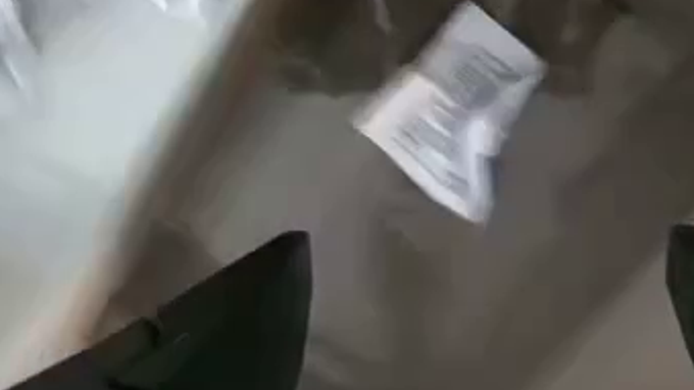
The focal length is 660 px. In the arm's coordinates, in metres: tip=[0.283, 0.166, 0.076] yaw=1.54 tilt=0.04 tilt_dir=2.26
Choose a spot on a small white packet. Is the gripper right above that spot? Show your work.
Small white packet: at (439, 117)
Spot straight below the gripper: (453, 115)
Gap right in the image ≈ -0.004 m
Gap up in the image ≈ -0.001 m
Image right, in the arm's axes = (cos(yaw), sin(yaw)) = (cos(1.54), sin(1.54)) = (0.031, 1.000)
Image up, in the arm's axes = (-sin(yaw), cos(yaw)) = (-1.000, 0.031)
Move = gap right · image right + gap up · image up = -0.004 · (0.031, 1.000) + (-0.001) · (-1.000, 0.031) = (0.001, -0.004) m
Target = tip + move = (0.283, 0.166) + (0.001, -0.004) = (0.284, 0.162) m
Distance to move = √(0.001² + (-0.004)²) = 0.004 m
Lined up (within 0.02 m)? 0.004 < 0.02, so yes
